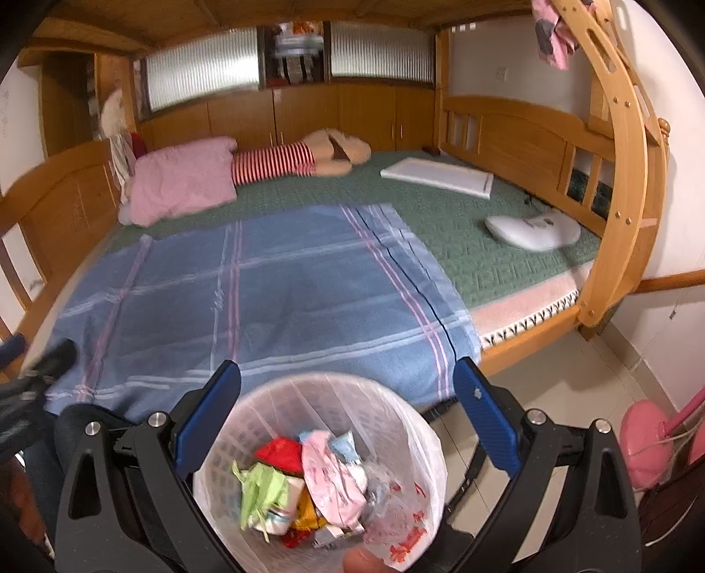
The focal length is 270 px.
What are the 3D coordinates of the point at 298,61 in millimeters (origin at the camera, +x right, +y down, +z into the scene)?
(-320, -1422, 1249)

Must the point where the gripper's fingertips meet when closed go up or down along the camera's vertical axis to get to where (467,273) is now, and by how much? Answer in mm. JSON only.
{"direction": "up", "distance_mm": 66}

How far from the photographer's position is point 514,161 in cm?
105.8

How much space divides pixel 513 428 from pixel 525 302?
0.545 m

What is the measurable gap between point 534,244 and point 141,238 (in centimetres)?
124.2

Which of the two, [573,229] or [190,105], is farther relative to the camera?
[190,105]

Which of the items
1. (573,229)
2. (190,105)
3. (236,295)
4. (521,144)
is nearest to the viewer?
(236,295)

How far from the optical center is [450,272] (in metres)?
0.576

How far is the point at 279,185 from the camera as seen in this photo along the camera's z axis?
3.622 ft

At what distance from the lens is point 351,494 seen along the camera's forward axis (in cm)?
26.0

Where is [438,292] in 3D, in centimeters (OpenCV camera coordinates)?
(17.6, 1.1, 51.7)

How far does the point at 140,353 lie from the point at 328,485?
413 mm

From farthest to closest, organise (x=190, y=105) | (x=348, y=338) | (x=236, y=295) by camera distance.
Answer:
1. (x=190, y=105)
2. (x=236, y=295)
3. (x=348, y=338)

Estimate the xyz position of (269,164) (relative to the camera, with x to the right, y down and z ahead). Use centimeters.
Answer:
(-37.9, -57.7, 115.0)

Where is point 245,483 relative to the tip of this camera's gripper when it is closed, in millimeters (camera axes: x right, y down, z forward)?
(-122, 193, 107)

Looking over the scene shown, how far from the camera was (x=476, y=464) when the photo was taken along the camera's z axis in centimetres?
41.4

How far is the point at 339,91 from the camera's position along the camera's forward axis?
1.321 meters

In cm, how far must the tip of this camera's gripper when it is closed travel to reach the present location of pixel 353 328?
32.9

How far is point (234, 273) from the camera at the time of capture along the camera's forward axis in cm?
59.0

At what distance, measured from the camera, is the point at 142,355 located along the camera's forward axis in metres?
0.390

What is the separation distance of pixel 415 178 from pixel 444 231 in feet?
1.659

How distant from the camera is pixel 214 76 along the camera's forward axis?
1091 millimetres

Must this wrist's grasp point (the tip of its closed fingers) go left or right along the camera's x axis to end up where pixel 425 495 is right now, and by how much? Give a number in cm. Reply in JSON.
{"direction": "right", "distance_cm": 7.7}

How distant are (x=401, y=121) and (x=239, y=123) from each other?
1.023 m

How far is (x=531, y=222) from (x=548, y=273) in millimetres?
204

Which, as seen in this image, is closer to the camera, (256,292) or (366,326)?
(366,326)

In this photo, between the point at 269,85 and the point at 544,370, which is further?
the point at 269,85
